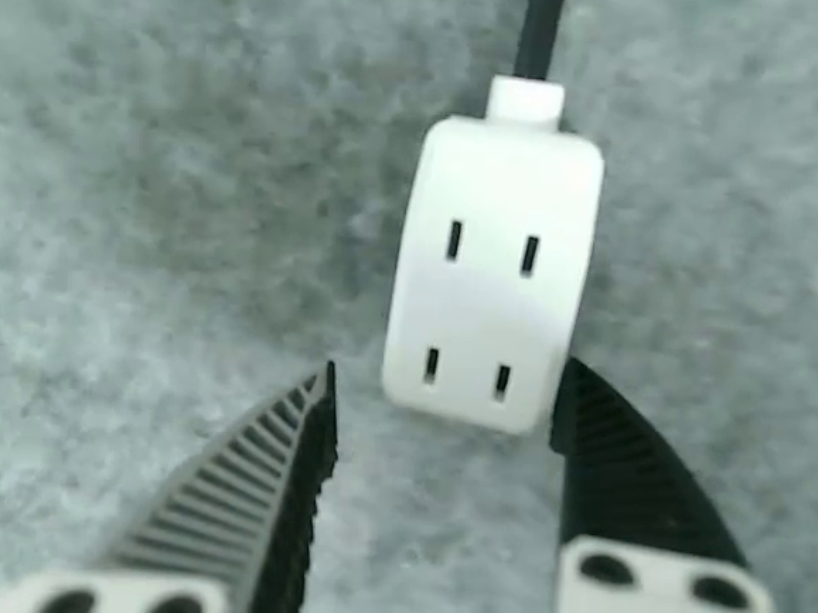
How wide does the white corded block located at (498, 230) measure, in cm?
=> 3.0cm.
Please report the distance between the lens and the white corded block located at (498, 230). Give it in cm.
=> 10.1cm.
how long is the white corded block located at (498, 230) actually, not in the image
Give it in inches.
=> 2.3in.
